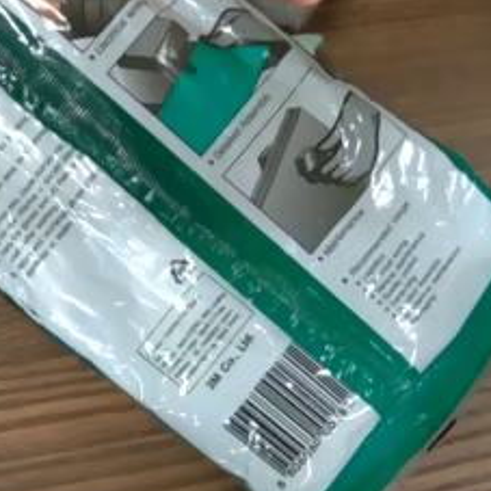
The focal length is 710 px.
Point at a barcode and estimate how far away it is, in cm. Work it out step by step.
Pixel: (299, 409)
Opposite edges: (257, 451), (324, 372)
Apparent size = sqrt((324 - 257)^2 + (451 - 372)^2) = 104 px
Real size: about 3.4 cm
Depth = focal length * real size / apparent size = 710 * 3.4 / 104 = 23.2 cm
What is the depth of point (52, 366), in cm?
25.4
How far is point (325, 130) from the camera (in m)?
0.221
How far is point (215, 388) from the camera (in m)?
0.228
